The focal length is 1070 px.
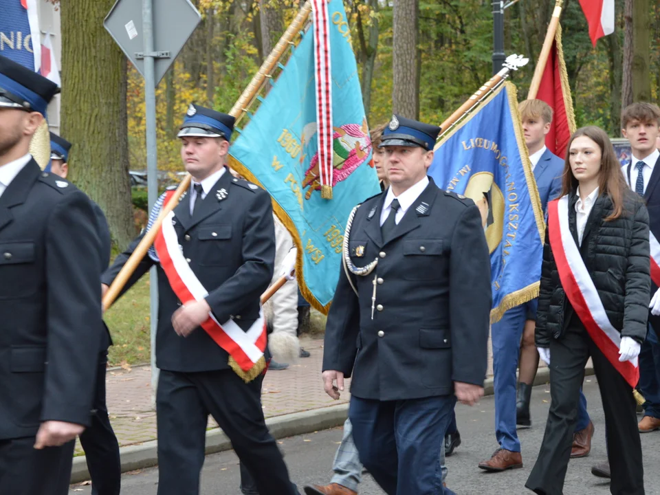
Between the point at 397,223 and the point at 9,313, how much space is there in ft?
6.55

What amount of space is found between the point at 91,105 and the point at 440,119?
59.0 ft

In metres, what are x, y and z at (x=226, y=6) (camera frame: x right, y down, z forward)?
(-2.24, -5.22, 23.16)

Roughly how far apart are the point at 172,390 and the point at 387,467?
1052mm

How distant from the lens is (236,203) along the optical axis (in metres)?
5.12

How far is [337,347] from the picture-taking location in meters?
5.02

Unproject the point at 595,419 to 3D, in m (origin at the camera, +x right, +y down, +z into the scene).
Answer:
(2.08, 1.35, 8.38)

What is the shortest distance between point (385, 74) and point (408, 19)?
19.5m

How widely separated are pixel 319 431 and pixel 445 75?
27.4 meters

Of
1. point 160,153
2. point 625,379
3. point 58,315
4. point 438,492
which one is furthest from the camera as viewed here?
point 160,153

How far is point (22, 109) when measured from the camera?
3461 millimetres

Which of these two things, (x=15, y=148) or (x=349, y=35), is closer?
(x=15, y=148)

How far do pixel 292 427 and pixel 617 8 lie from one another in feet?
79.2

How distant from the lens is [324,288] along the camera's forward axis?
6555mm

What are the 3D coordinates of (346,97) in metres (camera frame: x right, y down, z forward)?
(0.10, -0.96, 6.82)

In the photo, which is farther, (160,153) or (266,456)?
(160,153)

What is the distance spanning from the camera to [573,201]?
5.69m

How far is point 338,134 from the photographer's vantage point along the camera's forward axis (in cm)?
676

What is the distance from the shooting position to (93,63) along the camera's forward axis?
13.5 metres

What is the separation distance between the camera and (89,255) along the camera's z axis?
11.3 ft

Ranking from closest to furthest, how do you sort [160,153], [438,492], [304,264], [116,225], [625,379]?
1. [438,492]
2. [625,379]
3. [304,264]
4. [116,225]
5. [160,153]

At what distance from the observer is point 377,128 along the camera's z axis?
680 cm

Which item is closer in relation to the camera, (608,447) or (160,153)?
(608,447)
